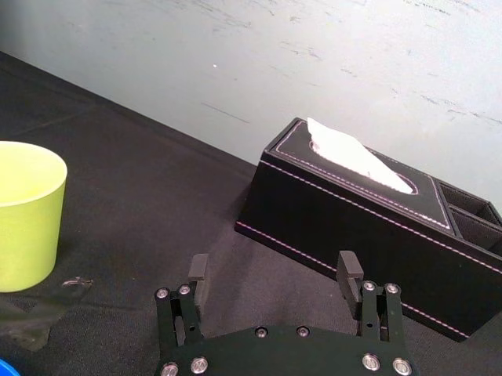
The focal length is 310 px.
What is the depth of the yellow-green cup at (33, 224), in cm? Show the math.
Physical size ≈ 9.4 cm
Edge pixels: (33, 145), (33, 285)
Size in the image = 285 - 145 = 140 px
Depth = focal length · physical size / size in the image = 310 · 9.4 / 140 = 20.8 cm
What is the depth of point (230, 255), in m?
0.29
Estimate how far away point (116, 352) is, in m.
0.19
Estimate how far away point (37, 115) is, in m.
0.38
